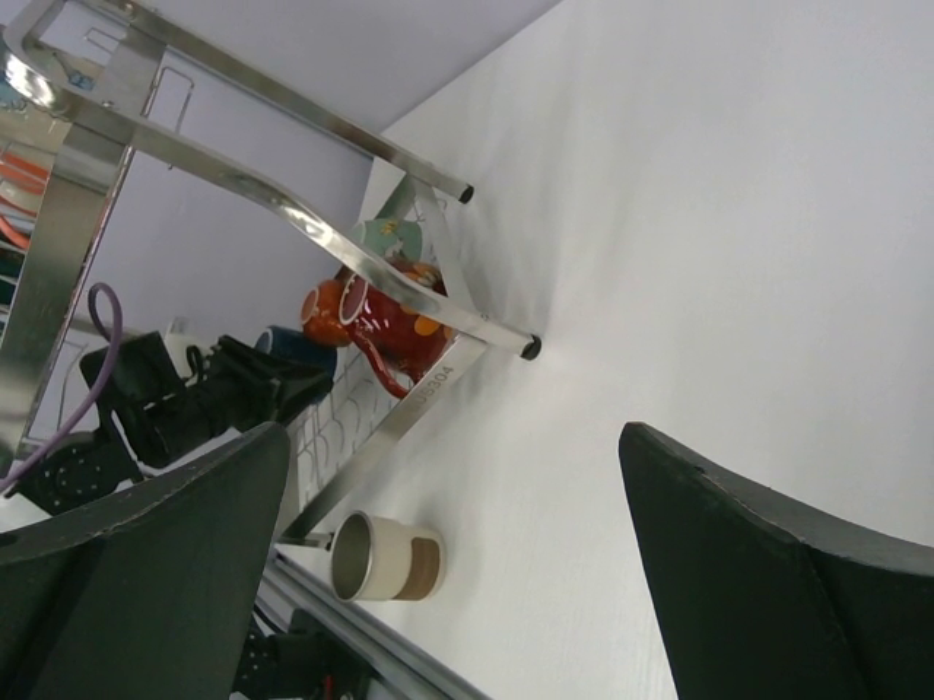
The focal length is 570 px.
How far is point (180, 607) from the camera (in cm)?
9.2
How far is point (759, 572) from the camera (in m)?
0.081
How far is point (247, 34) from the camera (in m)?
0.824
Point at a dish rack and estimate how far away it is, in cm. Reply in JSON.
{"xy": [105, 115], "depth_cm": 35.1}
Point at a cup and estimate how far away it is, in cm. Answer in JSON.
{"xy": [384, 560], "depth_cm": 48.2}
